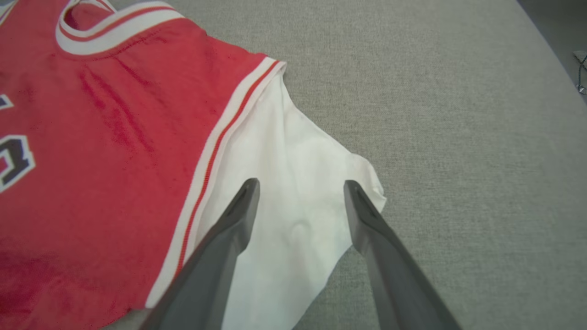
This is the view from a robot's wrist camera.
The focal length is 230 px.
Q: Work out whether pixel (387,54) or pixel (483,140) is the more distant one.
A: pixel (387,54)
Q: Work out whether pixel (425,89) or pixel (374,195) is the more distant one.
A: pixel (425,89)
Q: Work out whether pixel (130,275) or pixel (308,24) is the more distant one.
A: pixel (308,24)
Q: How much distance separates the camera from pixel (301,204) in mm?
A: 123
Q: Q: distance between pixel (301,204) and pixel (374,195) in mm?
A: 43
